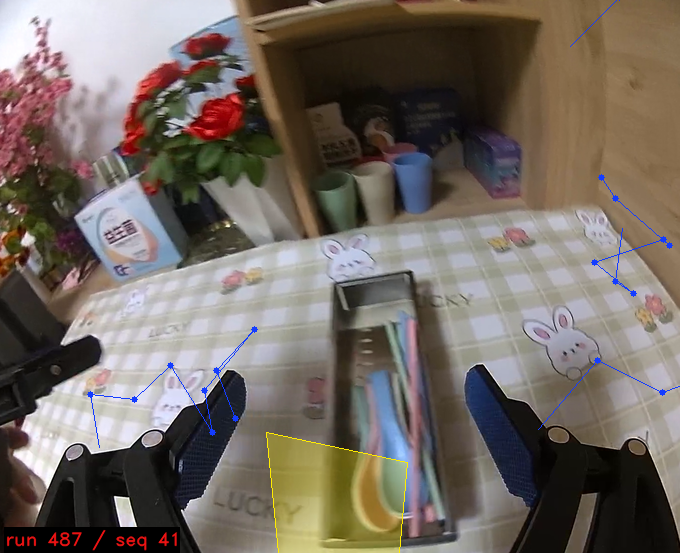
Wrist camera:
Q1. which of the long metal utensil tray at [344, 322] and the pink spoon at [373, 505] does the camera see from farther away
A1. the long metal utensil tray

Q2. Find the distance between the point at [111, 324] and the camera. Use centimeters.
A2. 51.2 cm

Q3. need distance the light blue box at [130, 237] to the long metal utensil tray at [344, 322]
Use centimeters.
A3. 60.1 cm

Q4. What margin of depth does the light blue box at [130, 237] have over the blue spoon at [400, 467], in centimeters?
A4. 42.2 cm

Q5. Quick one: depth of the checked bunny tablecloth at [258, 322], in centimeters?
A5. 40.9 cm

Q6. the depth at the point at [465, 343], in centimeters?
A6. 30.7 cm

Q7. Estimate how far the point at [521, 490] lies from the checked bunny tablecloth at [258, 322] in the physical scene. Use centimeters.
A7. 38.6 cm

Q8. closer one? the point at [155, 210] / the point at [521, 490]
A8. the point at [521, 490]

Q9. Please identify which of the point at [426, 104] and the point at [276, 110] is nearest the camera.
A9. the point at [276, 110]

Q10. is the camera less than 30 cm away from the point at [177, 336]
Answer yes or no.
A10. no

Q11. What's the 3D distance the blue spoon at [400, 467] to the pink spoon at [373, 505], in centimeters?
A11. 3.8 cm

